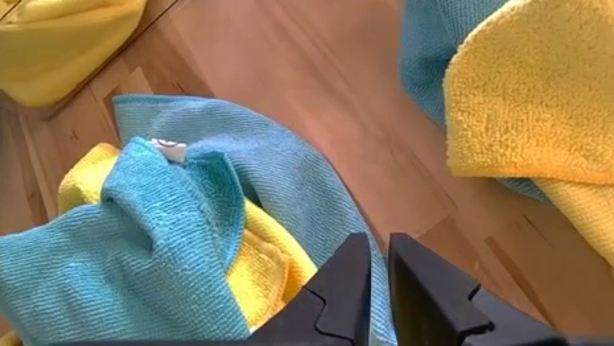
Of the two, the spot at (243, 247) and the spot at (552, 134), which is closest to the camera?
the spot at (552, 134)
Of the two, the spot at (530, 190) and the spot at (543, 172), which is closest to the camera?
the spot at (543, 172)
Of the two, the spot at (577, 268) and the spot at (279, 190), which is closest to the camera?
the spot at (577, 268)
